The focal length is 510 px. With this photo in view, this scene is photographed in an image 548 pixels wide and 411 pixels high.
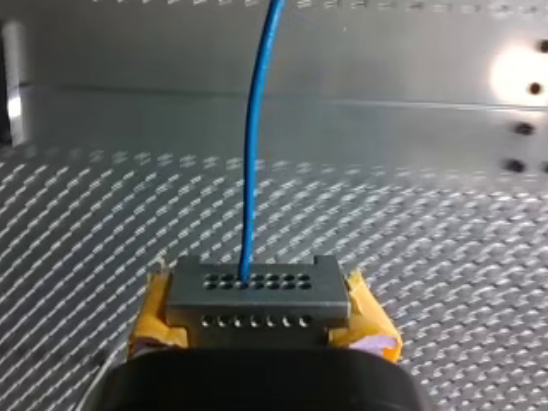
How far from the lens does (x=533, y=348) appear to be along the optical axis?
47.1 cm

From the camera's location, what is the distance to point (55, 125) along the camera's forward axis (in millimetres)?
437

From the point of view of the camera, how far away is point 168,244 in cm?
46.2

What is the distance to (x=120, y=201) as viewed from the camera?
453 millimetres

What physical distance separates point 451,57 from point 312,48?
4.11 inches

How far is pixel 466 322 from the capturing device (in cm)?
46.7

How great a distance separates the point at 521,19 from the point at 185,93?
0.258 m

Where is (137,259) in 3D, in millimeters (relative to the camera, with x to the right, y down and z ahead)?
(-126, 50, 469)

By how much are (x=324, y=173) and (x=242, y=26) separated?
0.440 feet

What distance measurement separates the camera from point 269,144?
0.430 metres

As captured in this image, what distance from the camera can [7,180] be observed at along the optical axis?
1.491ft

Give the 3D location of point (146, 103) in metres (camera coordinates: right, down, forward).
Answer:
(-0.106, -0.085, 0.426)

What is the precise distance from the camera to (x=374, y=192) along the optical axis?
0.436m

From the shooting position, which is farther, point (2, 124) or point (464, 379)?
point (464, 379)

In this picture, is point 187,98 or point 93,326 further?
point 93,326

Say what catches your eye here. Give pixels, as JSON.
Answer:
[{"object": "connector", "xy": [257, 290]}]

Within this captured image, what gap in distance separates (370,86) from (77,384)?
0.404 metres

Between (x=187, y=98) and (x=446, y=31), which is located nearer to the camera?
(x=446, y=31)
